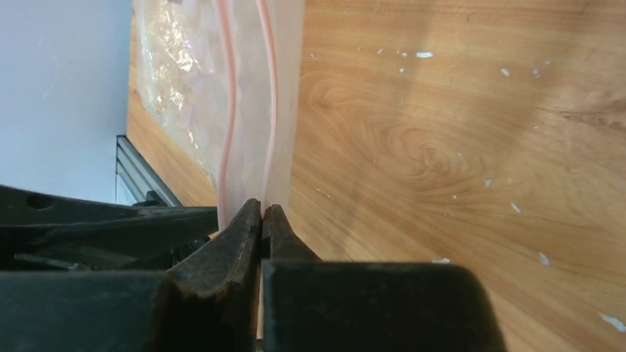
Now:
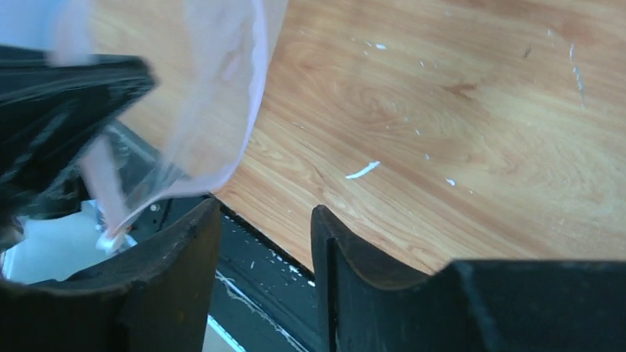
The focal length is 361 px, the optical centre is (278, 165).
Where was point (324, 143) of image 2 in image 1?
[359, 221]
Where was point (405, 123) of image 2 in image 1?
[489, 191]
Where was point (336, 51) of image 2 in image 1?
[360, 76]
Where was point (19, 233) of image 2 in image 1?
moved
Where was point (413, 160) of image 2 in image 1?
[514, 263]
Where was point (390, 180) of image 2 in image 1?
hidden
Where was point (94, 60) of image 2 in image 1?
moved
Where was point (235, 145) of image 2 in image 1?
hidden
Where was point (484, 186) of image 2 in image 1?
out of view
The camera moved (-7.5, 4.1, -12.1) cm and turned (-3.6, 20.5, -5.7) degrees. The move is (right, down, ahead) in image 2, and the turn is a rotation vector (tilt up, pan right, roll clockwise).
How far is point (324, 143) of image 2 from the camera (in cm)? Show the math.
Match in image 1: (359, 221)
Lens distortion: small
With the camera's turn undone = (359, 221) rotated by (3.6, -20.5, 5.7) degrees = (224, 198)
Disparity in x = 224 − 324 = -100 px
Pixels from centre = 224 − 278 = -54 px
Depth = (focal length × move right − pixels from centre × move ahead) / disparity = (361 × (-7.5) − (-54) × (-12.1)) / (-100) = (-2707.5 − 653.4) / (-100) = -3360.9 / (-100) = 33.6 cm
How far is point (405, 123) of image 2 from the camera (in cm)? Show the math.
Match in image 1: (489, 191)
Lens distortion: small
With the camera's turn undone = (489, 191) rotated by (3.6, -20.5, 5.7) degrees = (338, 179)
Disparity in x = 338 − 405 = -67 px
Pixels from centre = 338 − 278 = 60 px
Depth = (focal length × move right − pixels from centre × move ahead) / disparity = (361 × (-7.5) − 60 × (-12.1)) / (-67) = (-2707.5 − (-726)) / (-67) = -1981.5 / (-67) = 29.6 cm
